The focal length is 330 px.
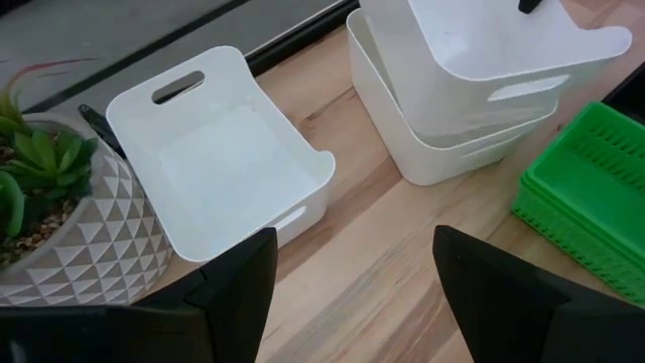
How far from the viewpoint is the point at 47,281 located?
19.9 cm

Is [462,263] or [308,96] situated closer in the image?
[462,263]

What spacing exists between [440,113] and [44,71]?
2116 millimetres

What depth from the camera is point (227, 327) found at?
0.067m

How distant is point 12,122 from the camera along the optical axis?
206 mm

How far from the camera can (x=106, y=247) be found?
220 mm

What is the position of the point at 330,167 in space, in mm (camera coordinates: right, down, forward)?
(4, -13, 263)

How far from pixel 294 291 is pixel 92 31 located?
2.156m

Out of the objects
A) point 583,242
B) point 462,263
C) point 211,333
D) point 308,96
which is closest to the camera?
point 211,333

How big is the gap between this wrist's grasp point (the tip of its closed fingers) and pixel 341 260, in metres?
0.201

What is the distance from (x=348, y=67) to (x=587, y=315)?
1.327 ft

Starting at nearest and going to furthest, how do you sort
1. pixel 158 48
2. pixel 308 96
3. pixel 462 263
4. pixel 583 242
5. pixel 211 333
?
pixel 211 333 → pixel 462 263 → pixel 583 242 → pixel 308 96 → pixel 158 48

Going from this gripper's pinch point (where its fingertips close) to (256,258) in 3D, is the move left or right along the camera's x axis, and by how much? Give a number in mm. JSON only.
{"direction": "left", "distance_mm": 28}

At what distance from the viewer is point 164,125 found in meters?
0.346

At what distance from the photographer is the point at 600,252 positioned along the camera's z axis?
0.839 ft

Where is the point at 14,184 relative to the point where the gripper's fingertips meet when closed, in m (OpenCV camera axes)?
(-0.183, -0.019, 0.070)

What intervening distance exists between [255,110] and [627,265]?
0.370 m

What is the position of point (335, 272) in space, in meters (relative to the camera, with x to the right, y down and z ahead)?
(0.009, 0.081, 0.299)

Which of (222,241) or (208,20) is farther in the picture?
(208,20)

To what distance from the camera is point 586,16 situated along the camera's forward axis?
1.488ft

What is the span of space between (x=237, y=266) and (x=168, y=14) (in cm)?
218.4

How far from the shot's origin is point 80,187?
202 mm

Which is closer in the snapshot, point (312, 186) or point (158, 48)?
point (312, 186)

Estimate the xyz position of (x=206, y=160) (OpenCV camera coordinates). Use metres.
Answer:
(-0.131, -0.026, 0.358)

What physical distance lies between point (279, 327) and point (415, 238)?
0.484 feet

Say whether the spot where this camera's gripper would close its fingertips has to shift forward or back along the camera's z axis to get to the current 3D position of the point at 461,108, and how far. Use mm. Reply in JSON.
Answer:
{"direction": "forward", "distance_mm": 116}

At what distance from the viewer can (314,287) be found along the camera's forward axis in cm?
29.3
